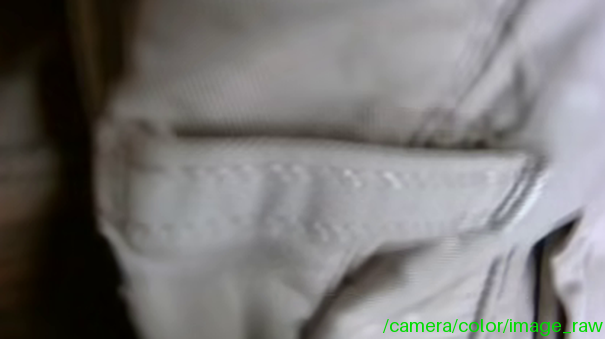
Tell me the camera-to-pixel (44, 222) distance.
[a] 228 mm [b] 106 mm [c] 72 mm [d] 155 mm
[c] 72 mm
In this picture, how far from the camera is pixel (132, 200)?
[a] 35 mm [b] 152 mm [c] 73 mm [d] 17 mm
[c] 73 mm
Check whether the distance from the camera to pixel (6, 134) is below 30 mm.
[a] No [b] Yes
[a] No
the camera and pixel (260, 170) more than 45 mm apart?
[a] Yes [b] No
[a] Yes
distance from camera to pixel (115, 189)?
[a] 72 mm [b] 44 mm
[a] 72 mm
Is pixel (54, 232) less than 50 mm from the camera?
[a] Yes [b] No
[b] No
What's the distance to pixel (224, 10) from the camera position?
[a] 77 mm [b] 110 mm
[a] 77 mm
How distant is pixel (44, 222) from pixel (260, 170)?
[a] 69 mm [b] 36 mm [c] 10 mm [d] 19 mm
[b] 36 mm
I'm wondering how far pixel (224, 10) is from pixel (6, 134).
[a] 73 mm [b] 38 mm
[b] 38 mm
